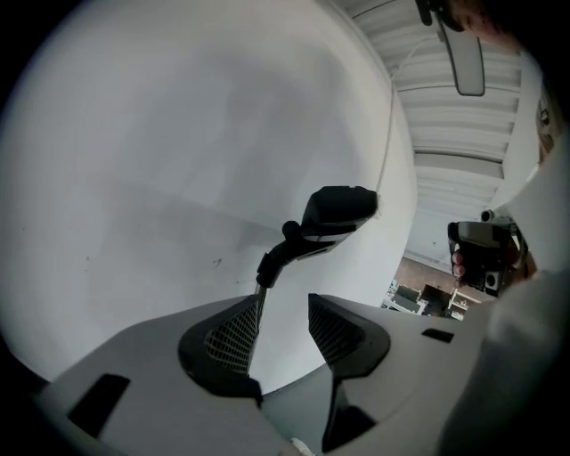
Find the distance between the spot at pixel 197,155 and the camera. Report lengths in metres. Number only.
0.177
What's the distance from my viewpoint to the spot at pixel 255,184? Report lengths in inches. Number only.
9.7
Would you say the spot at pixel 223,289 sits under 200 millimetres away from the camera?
No.
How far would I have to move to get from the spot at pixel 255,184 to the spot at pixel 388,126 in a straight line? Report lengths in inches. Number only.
35.3
